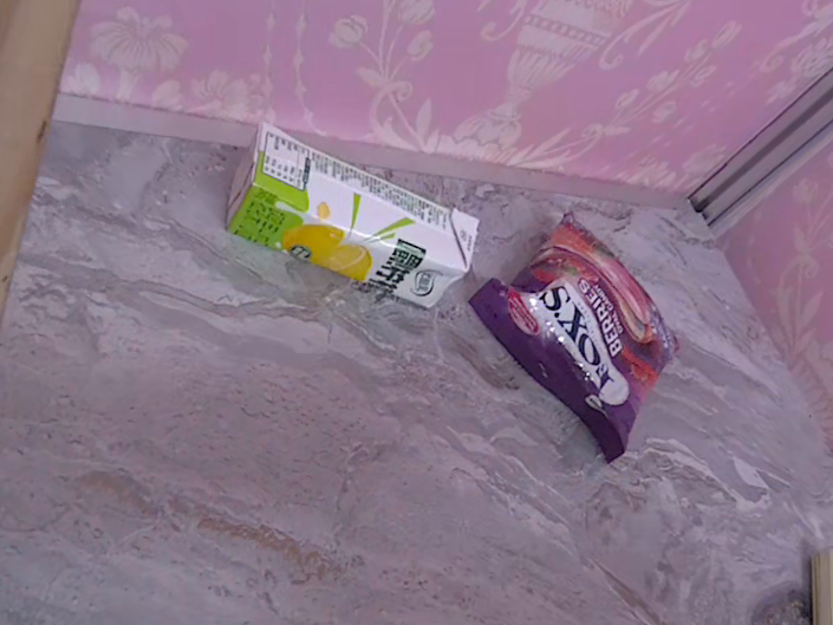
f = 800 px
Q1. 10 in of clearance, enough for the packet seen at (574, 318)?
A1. Yes.

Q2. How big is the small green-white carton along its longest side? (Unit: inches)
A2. 5.3

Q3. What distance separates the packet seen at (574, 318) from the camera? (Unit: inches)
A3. 19.9

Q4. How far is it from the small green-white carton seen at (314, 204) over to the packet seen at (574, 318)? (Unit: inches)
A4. 7.2

